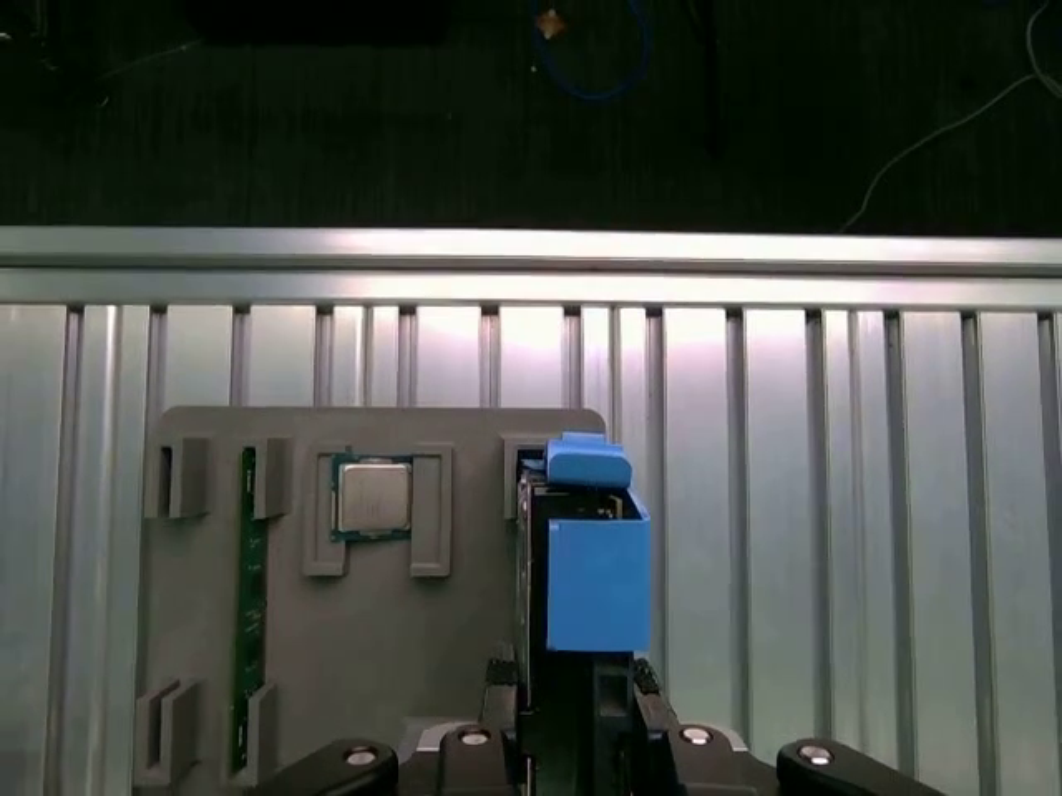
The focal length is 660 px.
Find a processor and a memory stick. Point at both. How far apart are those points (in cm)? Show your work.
Processor: at (372, 496), depth ≈ 29.2 cm
Memory stick: at (254, 616), depth ≈ 28.4 cm
Offset across the image ≈ 7.2 cm
Depth offset = 29.2 - 28.4 = 0.8 cm
Distance = √(offset across the image² + depth offset²) = √(7.2² + 0.8²) = 7.2 cm
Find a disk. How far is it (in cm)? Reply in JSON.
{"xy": [594, 572], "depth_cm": 12.5}
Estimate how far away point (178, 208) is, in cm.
112.1
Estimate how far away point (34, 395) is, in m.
0.305
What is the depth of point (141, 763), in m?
0.268
